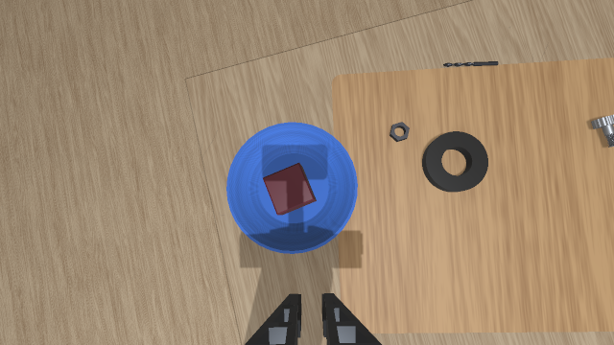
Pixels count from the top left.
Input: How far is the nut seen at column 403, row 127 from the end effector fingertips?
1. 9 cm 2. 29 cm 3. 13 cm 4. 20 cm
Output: 2
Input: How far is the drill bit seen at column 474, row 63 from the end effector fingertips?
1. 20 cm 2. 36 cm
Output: 2
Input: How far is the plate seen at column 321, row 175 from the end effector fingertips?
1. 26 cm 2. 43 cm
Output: 1
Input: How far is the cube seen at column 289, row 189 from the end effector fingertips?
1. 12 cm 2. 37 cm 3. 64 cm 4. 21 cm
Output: 4
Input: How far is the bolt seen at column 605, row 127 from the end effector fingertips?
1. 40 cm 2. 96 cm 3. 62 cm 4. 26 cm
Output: 1
